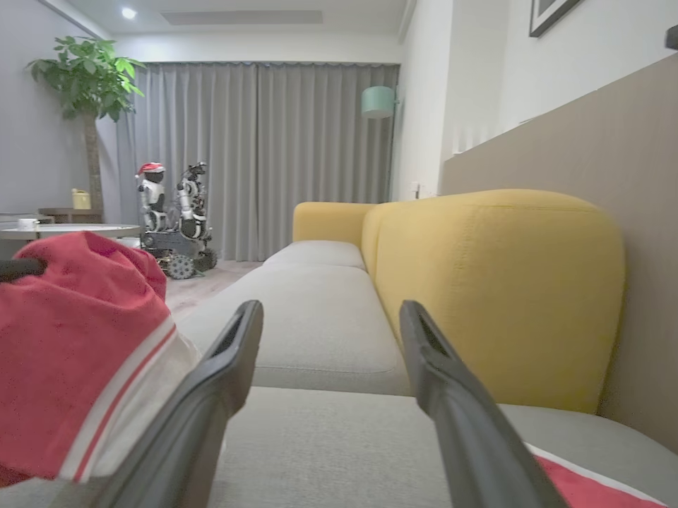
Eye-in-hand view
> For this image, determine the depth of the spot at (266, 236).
about 150.8 inches
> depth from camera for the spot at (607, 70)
about 42.4 inches
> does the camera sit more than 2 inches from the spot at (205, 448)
yes
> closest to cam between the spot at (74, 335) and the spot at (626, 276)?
the spot at (74, 335)
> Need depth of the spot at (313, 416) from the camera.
about 16.2 inches
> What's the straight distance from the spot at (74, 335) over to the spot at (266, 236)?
about 145.2 inches
